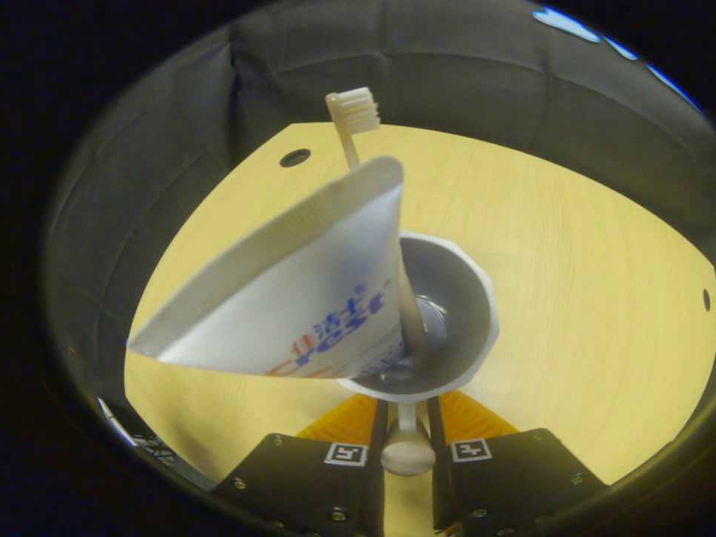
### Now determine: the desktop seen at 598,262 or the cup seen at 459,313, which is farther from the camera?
My answer is the desktop.

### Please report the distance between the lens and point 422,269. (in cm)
Depth: 12.1cm.

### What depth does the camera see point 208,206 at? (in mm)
About 324mm.

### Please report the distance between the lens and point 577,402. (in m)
Estimated at 0.114m.

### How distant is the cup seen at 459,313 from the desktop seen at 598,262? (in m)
Roughly 0.229m in a straight line.

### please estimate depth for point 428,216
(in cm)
It's roughly 23.7cm from the lens.

